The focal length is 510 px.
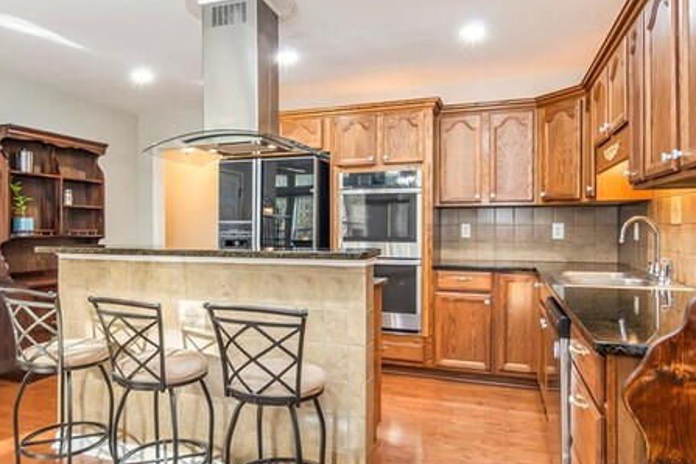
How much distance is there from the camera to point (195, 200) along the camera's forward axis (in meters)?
6.30

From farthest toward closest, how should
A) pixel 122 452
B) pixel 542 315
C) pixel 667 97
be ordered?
pixel 542 315
pixel 122 452
pixel 667 97

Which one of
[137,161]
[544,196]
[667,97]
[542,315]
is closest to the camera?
[667,97]

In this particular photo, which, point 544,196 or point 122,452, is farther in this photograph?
point 544,196

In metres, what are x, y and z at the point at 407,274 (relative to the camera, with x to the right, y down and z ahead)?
(0.46, 0.34, 4.13)

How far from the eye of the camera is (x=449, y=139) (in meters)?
4.36

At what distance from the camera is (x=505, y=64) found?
13.6 feet

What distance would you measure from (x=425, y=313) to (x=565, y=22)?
2256 mm

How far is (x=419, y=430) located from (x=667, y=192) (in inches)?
79.4

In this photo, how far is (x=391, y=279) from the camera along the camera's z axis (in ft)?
13.6

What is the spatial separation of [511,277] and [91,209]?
12.9ft

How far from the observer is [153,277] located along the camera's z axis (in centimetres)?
258

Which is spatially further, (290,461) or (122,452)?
(122,452)

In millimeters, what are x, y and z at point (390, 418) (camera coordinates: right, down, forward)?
(260, 1193, 3288)

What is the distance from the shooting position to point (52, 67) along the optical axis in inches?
157

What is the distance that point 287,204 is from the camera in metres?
4.32

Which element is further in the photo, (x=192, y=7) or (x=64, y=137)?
(x=64, y=137)

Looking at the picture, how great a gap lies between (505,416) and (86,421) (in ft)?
8.35

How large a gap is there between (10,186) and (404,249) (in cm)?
323

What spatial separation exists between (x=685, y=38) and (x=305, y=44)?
2400 millimetres

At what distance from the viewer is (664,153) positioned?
2.02 metres

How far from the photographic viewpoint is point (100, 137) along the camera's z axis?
207 inches

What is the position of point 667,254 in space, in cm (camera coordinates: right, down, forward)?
(188, 13, 317)
